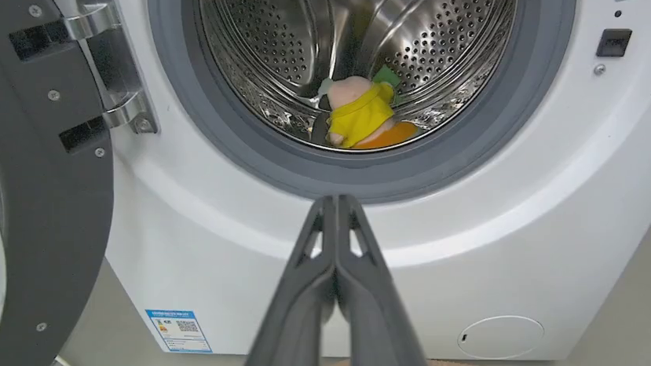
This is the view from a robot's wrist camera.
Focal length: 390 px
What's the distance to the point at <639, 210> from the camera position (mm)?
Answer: 360 mm
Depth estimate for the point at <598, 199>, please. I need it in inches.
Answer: 14.1 in
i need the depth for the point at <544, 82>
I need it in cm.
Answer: 31.7 cm
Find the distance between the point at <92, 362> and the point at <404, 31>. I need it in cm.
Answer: 76.4 cm
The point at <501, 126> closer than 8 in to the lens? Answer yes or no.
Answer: no
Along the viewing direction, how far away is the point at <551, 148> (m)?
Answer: 0.352 m
